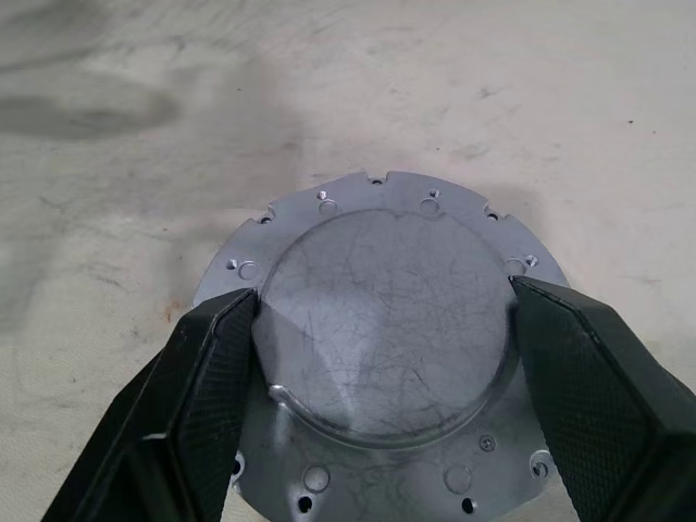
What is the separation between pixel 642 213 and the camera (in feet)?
0.471

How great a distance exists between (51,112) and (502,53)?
0.191 meters

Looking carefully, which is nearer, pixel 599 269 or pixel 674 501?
pixel 674 501

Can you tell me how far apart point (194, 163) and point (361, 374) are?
11.2cm

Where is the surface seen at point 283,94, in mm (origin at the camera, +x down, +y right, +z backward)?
(-69, -24, -178)

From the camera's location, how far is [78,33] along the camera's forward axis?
7.89 inches

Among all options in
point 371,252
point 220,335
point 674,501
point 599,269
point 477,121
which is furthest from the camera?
point 477,121

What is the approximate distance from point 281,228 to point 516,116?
110mm

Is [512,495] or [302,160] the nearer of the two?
[512,495]

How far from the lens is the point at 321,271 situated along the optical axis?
0.337 feet

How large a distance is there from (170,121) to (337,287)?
11.8 cm

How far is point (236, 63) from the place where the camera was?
187 millimetres

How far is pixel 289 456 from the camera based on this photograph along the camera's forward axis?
87 mm

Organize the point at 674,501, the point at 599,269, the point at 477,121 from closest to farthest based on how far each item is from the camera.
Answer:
the point at 674,501, the point at 599,269, the point at 477,121

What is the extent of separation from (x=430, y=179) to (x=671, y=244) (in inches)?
3.32

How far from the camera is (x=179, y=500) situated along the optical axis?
62mm

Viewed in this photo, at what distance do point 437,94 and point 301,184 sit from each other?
69 mm

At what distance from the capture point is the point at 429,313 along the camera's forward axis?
0.097 meters

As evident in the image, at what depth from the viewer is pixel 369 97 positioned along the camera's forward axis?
17.5 centimetres

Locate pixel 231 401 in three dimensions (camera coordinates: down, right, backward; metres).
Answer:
(0.026, -0.021, -0.081)

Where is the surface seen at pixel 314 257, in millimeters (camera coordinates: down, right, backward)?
(-1, -7, -105)

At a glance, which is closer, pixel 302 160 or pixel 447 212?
pixel 447 212

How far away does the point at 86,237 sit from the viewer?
0.480 feet
